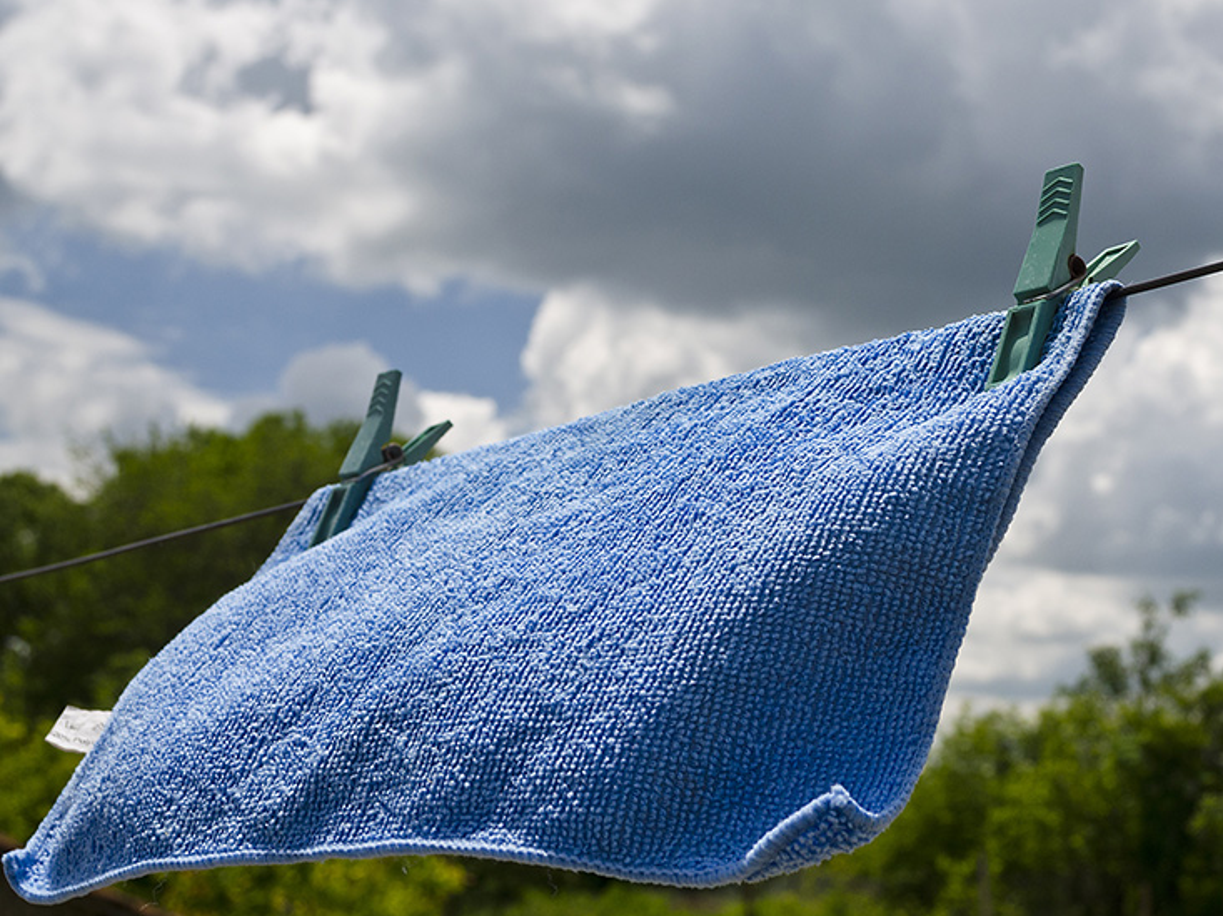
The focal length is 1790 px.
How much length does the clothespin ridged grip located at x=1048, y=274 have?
72 mm
